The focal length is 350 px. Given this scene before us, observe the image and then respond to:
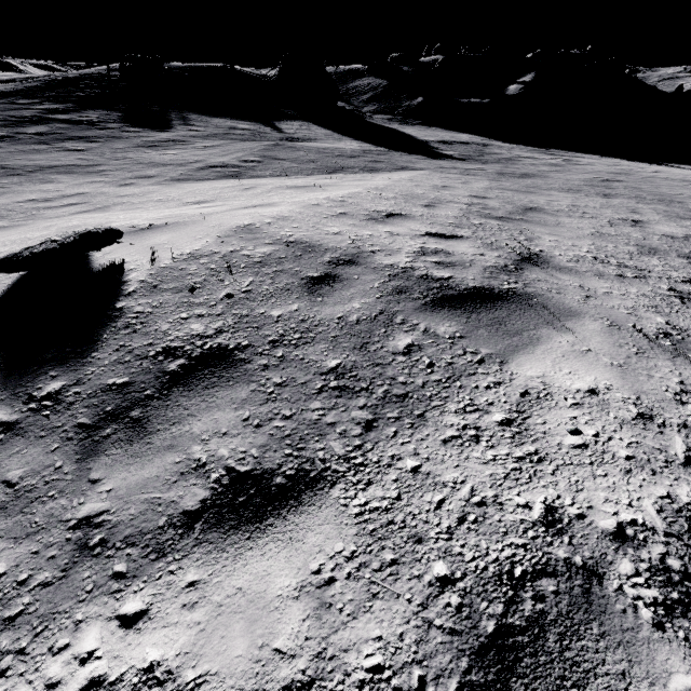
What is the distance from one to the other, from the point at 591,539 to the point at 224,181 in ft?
33.8

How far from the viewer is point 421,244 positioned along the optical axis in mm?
4180

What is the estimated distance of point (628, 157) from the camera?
145ft

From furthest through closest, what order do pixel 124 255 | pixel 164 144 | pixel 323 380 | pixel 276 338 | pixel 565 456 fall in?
pixel 164 144, pixel 124 255, pixel 276 338, pixel 323 380, pixel 565 456

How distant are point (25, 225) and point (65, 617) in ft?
24.0

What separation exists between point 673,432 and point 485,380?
982 millimetres

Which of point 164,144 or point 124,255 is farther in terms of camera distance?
point 164,144

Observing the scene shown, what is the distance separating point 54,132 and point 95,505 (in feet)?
65.4

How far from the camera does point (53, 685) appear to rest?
1.17 metres

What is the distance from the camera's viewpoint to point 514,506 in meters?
1.54

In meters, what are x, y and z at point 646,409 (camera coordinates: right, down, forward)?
(1.75, 0.37, 2.01)

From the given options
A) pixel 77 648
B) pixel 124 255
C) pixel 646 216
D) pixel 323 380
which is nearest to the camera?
pixel 77 648

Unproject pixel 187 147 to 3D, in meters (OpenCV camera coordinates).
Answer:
(-6.27, -7.86, 13.70)

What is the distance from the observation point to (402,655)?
1136 millimetres

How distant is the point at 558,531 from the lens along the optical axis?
4.67 ft

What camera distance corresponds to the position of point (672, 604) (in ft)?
3.89

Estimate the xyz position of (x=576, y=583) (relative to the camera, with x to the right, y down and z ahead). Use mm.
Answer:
(840, 868, 1260)

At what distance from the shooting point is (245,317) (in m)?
2.75

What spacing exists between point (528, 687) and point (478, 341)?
6.48 ft

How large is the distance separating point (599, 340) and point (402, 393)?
1.63 m

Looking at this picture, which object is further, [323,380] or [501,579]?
[323,380]

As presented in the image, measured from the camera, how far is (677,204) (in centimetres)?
1006

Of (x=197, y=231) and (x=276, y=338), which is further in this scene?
(x=197, y=231)
